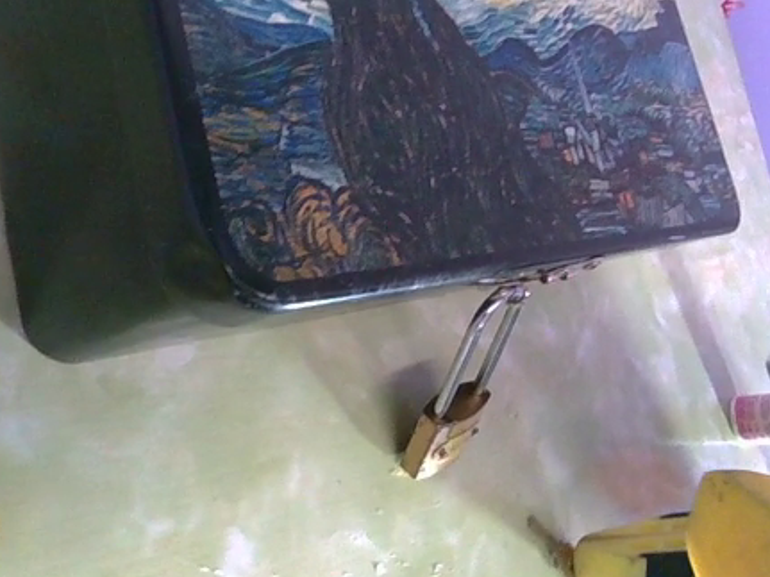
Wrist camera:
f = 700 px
measured depth of the padlock at (447, 431): 222 mm.
the padlock at (447, 431) lateral offset: Right 34 mm.
